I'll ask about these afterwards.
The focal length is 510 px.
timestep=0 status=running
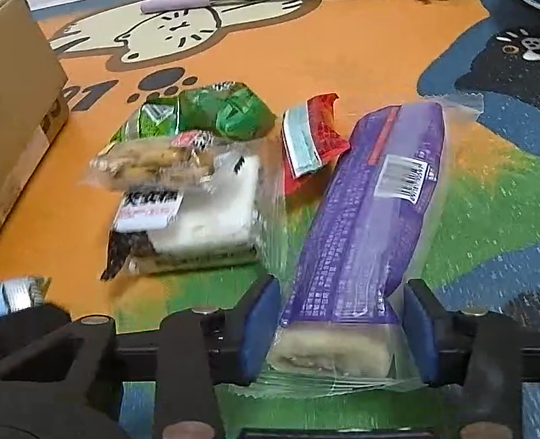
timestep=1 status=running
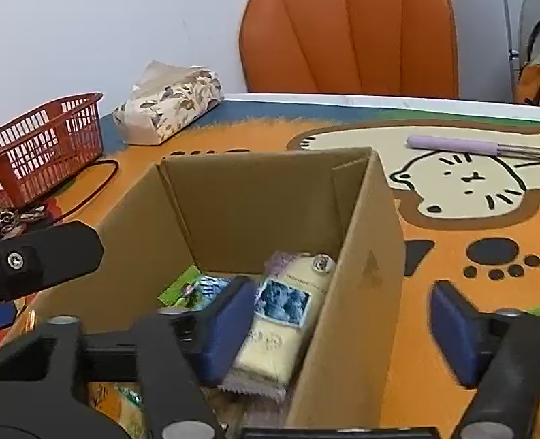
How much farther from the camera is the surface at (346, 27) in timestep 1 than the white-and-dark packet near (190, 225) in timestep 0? 88.0 centimetres
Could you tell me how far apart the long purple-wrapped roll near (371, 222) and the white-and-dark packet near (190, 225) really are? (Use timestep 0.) approx. 8.4 centimetres
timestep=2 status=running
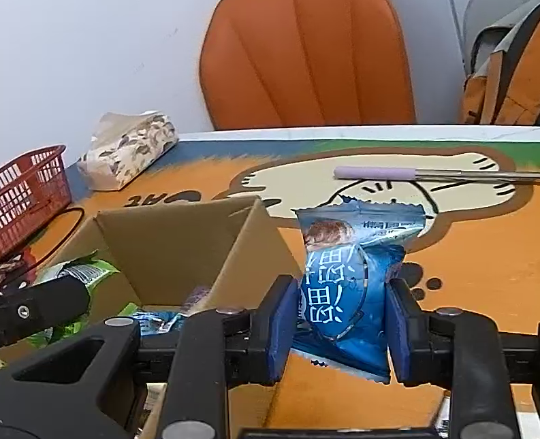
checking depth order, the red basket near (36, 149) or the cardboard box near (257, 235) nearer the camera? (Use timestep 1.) the cardboard box
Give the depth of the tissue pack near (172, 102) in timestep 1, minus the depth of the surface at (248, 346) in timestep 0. 57.1 centimetres
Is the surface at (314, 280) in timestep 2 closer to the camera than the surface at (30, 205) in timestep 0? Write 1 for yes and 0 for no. 1
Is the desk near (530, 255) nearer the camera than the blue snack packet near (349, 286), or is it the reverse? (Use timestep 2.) the blue snack packet
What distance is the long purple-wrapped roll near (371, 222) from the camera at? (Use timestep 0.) approx. 14.0 centimetres
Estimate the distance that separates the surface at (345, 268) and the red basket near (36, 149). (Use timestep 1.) approx. 52.7 centimetres
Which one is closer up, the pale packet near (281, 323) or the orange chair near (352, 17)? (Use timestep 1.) the pale packet
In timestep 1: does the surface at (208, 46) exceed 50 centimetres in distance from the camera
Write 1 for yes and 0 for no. 1
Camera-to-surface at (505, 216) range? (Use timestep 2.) approx. 38.3 centimetres
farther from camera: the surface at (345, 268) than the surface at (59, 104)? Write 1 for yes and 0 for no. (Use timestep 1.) 0
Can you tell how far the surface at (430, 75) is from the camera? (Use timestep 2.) approx. 113.5 centimetres
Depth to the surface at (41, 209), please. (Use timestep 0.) approx. 28.4 centimetres
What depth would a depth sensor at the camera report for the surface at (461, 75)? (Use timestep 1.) approx. 111.2 centimetres
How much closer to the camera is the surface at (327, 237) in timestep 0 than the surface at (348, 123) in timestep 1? 42.5 centimetres
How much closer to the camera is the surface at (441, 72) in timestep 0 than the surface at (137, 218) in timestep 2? 10.7 centimetres
